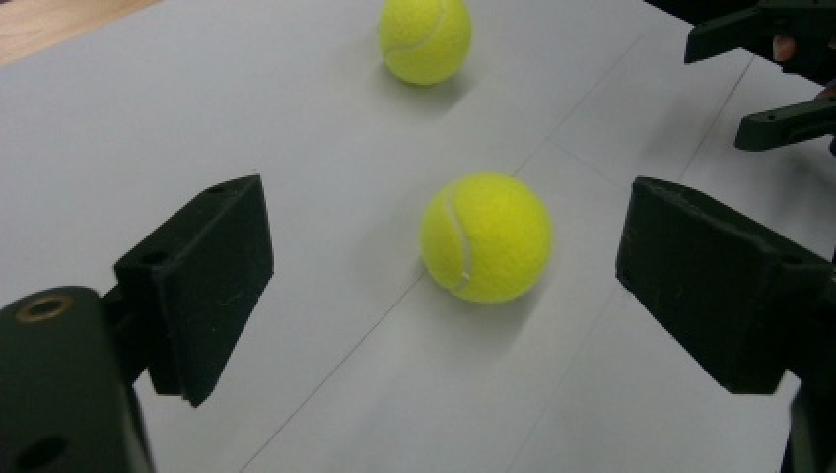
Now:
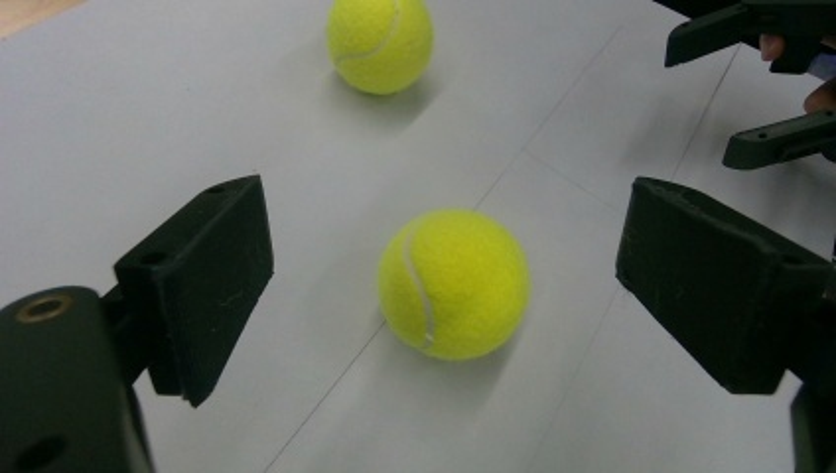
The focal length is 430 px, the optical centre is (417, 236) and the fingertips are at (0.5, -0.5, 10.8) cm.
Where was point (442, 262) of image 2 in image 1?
[480, 209]
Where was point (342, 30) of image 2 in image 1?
[393, 25]
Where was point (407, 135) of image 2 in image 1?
[444, 121]
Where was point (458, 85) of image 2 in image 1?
[491, 80]
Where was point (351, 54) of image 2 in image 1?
[400, 46]
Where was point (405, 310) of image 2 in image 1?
[446, 251]
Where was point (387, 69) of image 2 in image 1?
[430, 61]
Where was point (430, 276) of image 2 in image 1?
[470, 221]
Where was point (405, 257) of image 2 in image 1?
[447, 207]
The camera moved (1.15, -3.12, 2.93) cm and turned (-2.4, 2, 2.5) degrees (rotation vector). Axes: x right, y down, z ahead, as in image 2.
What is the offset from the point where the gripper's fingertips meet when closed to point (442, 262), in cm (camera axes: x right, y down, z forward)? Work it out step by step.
Match in image 1: (480, 209)
Lens distortion: small
Corrected for the turn = (480, 209) rotated by (2.4, -2, -2.5) degrees = (463, 189)
Disparity in y = 189 - 262 = -73 px
Pixels from centre = 189 - 236 = -47 px
Depth = (focal length * move down - pixels from centre * move ahead) / disparity = (430 * (-3.12) - (-47) * 2.93) / (-73) = (-1341.6 - (-137.71)) / (-73) = -1203.89 / (-73) = 16.5 cm
Right of the camera = (x - centre x) * depth / focal length = (442 - 417) * 16.5 / 430 = 1.0 cm
Down from the camera = (y - centre y) * depth / focal length = (262 - 236) * 16.5 / 430 = 1.0 cm
Offset = (right, down, depth) - fingertips = (1.0, 1.0, 16.5) - (0.5, -0.5, 10.8) = (0.5, 1.5, 5.7) cm
Would the fingertips close on that exact spot? no
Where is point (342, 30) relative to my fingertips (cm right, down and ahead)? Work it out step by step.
Match in image 1: (393, 25)
Lens distortion: small
Corrected for the turn = (393, 25) rotated by (2.4, -2, -2.5) degrees = (367, 3)
Disparity in y = 3 - 30 = -27 px
Pixels from centre = 3 - 236 = -233 px
Depth = (focal length * move down - pixels from centre * move ahead) / disparity = (430 * (-3.12) - (-233) * 2.93) / (-27) = (-1341.6 - (-682.69)) / (-27) = -658.91 / (-27) = 24.4 cm
Right of the camera ≈ -4.3 cm
Down from the camera ≈ -11.8 cm
Offset = (right, down, depth) - fingertips = (-4.3, -11.8, 24.4) - (0.5, -0.5, 10.8) = (-4.8, -11.3, 13.6) cm
Would the fingertips close on that exact spot? no
